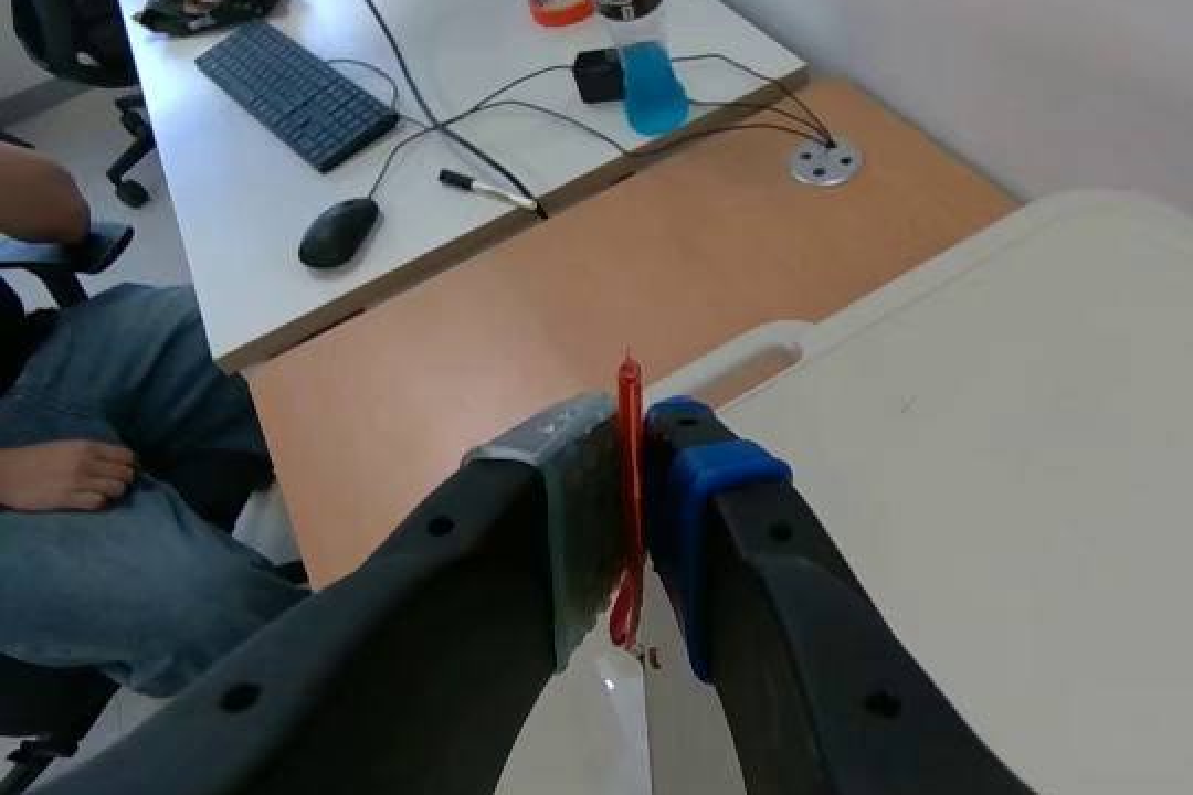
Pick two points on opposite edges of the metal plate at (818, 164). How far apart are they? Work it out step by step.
Actual size ≈ 7.2 cm
Edge pixels: (792, 161), (862, 161)
Size in pixels = 862 - 792 = 70 px
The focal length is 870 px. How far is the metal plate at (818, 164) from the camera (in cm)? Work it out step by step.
Distance = focal length * actual size / size in pixels = 870 * 7.2 / 70 = 89.5 cm
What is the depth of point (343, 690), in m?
0.07
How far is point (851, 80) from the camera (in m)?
0.96
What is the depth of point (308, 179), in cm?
99.3
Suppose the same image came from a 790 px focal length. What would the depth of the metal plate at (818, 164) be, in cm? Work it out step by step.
Distance = focal length * actual size / size in pixels = 790 * 7.2 / 70 = 81.3 cm
